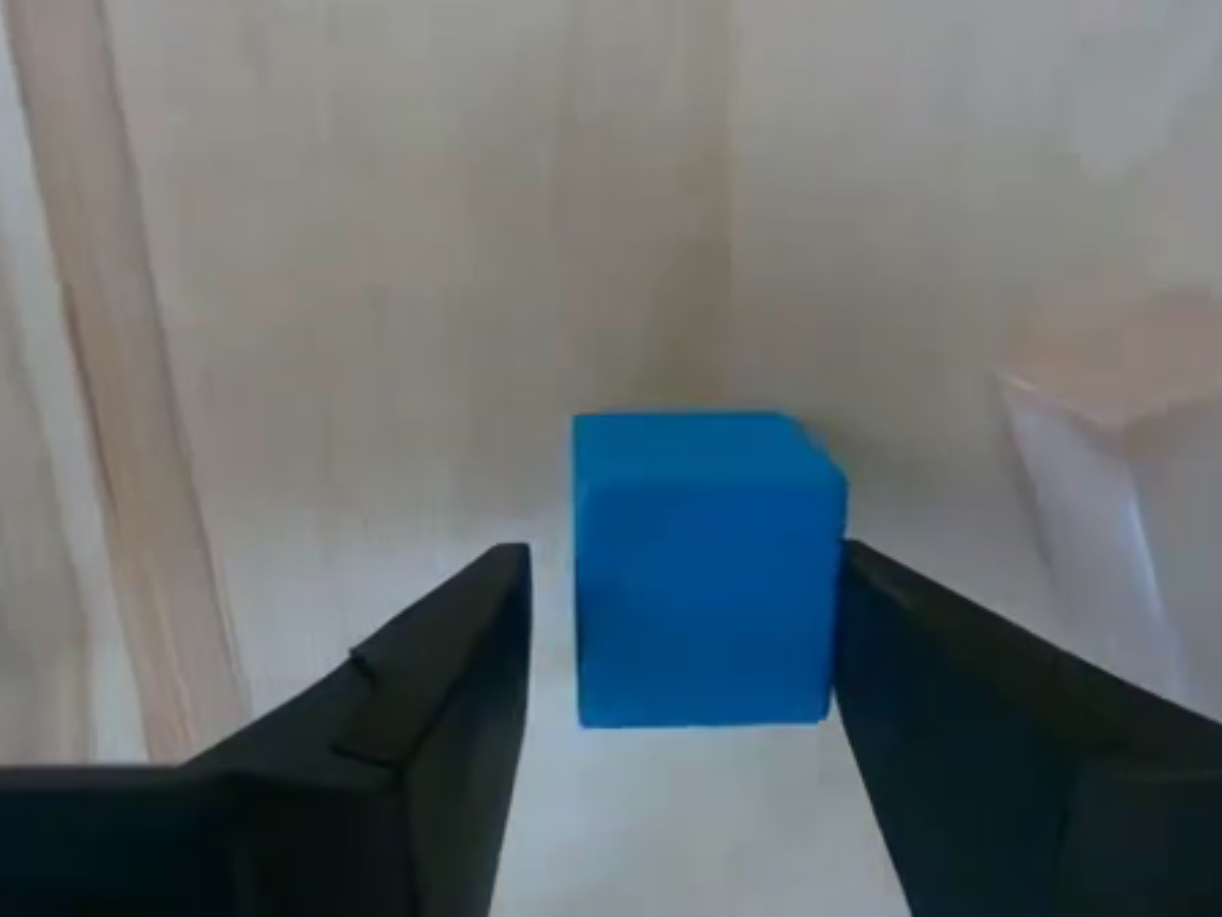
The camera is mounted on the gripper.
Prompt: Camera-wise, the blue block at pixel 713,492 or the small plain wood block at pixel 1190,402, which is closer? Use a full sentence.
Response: Of the blue block at pixel 713,492 and the small plain wood block at pixel 1190,402, the lower depth value goes to the blue block.

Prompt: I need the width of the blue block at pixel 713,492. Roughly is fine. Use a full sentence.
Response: The estimated width of the blue block at pixel 713,492 is 3 centimetres.

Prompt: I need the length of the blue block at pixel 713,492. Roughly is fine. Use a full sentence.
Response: Measured end to end, the blue block at pixel 713,492 is approximately 4 centimetres.

